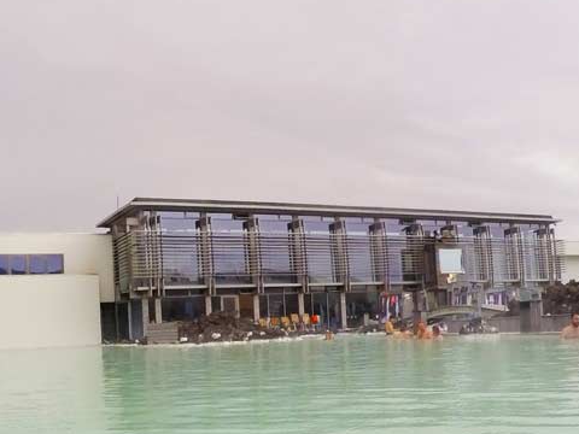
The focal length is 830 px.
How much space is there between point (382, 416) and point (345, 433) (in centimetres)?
120

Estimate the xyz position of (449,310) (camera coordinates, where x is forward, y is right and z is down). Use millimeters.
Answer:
(43462, 8227, 4856)

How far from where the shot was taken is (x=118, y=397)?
11397mm

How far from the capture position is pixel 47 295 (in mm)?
45164

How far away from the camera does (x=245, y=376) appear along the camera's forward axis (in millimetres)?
15033

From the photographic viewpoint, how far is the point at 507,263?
5721 cm

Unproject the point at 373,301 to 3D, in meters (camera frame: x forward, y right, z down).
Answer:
(52.60, 5.23, 5.38)

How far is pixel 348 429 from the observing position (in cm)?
716

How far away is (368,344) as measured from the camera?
3093 centimetres

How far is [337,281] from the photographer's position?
5110 cm

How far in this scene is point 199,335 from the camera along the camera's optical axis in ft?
134

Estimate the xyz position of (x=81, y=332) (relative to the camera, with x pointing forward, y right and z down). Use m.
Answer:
(46.12, -11.76, 6.51)

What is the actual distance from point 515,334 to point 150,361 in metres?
16.5

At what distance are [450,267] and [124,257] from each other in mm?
20899

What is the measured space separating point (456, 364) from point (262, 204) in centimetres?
3261

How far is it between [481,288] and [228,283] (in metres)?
17.6

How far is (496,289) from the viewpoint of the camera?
55209mm

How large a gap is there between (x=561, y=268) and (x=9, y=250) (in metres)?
37.5
